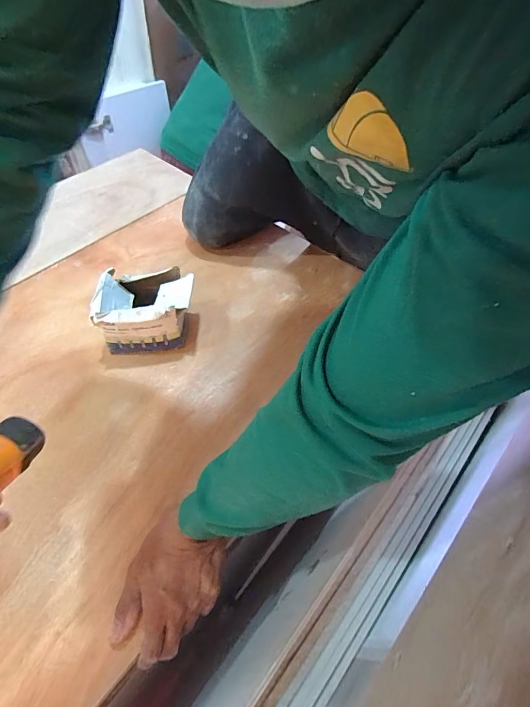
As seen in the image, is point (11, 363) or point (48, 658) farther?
point (11, 363)

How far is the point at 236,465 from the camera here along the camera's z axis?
0.35 m

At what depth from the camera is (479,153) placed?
15.0 cm

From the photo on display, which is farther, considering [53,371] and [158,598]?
[53,371]

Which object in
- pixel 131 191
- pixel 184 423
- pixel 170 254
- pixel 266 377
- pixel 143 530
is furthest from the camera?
pixel 131 191

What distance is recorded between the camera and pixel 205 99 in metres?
1.51

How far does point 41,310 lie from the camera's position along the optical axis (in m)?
0.68

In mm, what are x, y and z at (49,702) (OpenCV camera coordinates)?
(-218, 353, 379)

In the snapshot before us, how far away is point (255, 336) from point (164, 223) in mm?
370

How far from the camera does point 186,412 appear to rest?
57.5 centimetres

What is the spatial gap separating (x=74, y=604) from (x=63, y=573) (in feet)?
0.12

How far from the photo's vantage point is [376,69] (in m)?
0.17

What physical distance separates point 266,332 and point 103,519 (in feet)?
1.25

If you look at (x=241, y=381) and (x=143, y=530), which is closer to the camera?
(x=143, y=530)

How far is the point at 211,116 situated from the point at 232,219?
1.09m

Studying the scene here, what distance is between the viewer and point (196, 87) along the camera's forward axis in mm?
1555

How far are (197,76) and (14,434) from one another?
1.70m

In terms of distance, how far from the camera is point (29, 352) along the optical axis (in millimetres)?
622

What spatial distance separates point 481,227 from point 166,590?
0.44m

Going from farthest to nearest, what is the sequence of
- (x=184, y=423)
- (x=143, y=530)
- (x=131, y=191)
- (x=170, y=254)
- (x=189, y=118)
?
(x=189, y=118) → (x=131, y=191) → (x=170, y=254) → (x=184, y=423) → (x=143, y=530)

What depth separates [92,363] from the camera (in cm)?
61.9

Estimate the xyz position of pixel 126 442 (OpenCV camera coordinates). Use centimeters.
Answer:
(-20.1, 12.8, 54.2)

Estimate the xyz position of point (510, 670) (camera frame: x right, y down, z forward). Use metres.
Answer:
(0.090, 0.116, 0.137)
